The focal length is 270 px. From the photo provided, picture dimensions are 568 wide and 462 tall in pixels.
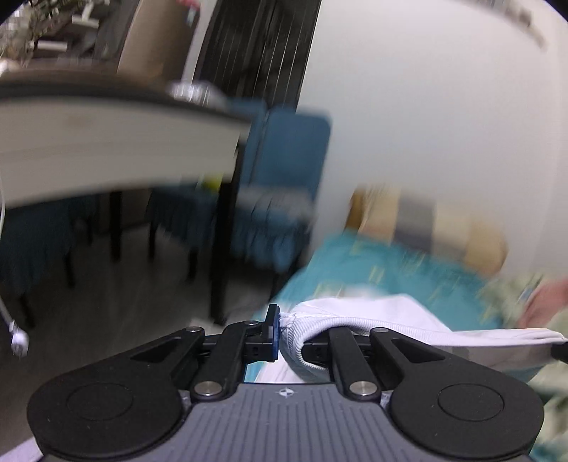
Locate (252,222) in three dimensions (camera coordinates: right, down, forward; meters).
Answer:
(-0.137, -0.102, 1.086)

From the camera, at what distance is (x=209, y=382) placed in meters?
0.061

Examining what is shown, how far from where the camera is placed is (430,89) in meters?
1.037

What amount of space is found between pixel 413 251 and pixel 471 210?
20.83 inches

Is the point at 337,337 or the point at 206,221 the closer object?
the point at 337,337

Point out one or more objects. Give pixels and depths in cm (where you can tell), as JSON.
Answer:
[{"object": "teal bed sheet", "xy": [373, 263], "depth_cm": 79.9}, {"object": "table", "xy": [107, 142], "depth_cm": 36.2}, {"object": "white garment", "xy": [373, 316]}]

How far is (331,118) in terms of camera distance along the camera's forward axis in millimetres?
1295

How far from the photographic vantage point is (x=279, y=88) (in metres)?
1.422

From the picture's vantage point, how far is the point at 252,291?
1272 mm

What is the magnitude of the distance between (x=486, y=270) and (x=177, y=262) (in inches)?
59.65

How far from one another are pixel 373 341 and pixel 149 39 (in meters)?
2.023

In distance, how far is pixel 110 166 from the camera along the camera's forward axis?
0.391m

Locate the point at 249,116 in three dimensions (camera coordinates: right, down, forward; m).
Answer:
(-0.107, -0.384, 0.706)

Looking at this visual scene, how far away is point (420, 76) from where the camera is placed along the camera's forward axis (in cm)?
103.8

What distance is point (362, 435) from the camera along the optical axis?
43 mm

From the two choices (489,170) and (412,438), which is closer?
(412,438)

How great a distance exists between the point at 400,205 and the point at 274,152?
0.726 m

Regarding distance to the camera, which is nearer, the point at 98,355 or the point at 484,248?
the point at 98,355
